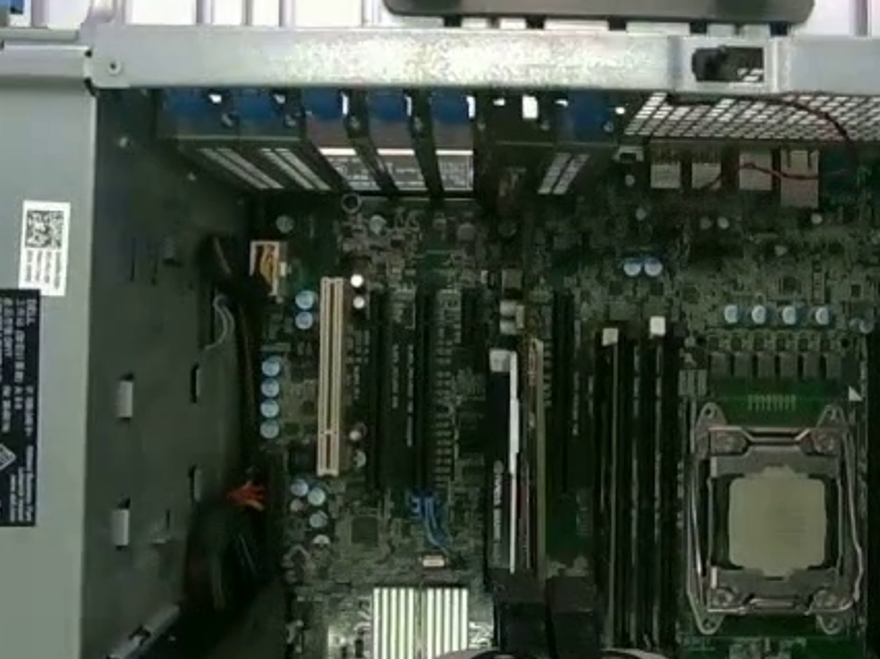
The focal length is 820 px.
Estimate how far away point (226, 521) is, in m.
0.303
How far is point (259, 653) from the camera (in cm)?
30.6
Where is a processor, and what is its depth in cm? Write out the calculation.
Position in the image: (781, 515)
Edge pixels: (777, 467), (777, 577)
Size in pixels = 577 - 467 = 110 px
True size ~ 4.8 cm
Distance from the camera = focal length * true size / size in pixels = 820 * 4.8 / 110 = 35.8 cm
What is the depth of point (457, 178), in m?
0.335
